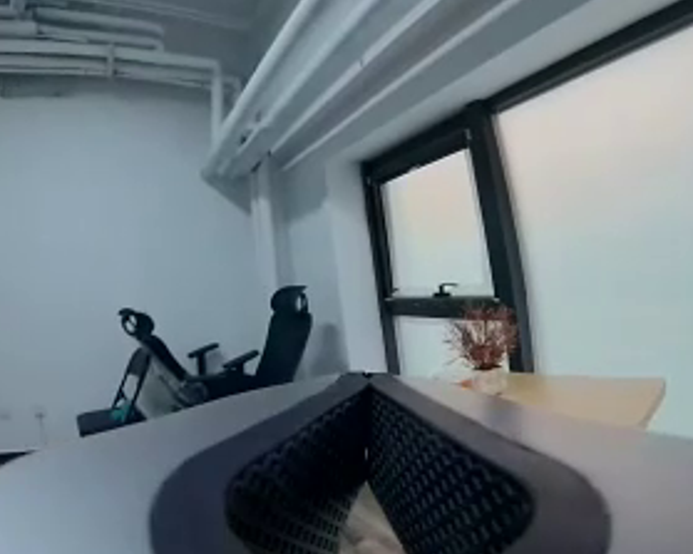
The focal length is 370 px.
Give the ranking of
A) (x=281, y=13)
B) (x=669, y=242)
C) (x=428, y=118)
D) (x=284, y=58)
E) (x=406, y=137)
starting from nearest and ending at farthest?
(x=669, y=242), (x=284, y=58), (x=428, y=118), (x=406, y=137), (x=281, y=13)

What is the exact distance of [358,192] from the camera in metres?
2.25

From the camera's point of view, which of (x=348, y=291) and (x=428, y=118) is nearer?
(x=428, y=118)

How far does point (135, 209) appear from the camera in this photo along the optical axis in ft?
8.51

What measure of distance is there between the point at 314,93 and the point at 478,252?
1.07 metres

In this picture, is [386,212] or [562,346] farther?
[386,212]

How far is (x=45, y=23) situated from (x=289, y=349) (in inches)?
105.57

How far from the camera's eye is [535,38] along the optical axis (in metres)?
0.92

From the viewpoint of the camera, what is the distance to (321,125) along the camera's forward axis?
208.4cm

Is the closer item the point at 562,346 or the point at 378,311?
the point at 562,346

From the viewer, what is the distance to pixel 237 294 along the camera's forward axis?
2.97 m

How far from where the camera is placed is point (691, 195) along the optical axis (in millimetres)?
890

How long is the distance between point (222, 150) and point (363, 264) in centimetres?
117.4

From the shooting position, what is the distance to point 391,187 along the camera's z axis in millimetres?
2160

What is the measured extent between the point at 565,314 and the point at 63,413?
10.206ft

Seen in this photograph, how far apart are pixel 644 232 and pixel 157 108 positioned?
10.592 ft

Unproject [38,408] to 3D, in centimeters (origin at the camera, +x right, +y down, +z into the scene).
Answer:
(-212.5, 102.1, 226.0)

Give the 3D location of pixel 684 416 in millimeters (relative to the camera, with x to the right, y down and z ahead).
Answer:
(1132, 543, 1032)

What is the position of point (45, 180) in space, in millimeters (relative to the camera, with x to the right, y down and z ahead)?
(-2189, -593, 2263)

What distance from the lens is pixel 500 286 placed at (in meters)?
1.52

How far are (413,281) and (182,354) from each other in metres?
1.80

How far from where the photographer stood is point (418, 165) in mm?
1853

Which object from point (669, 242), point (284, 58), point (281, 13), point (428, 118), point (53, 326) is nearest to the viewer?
point (669, 242)
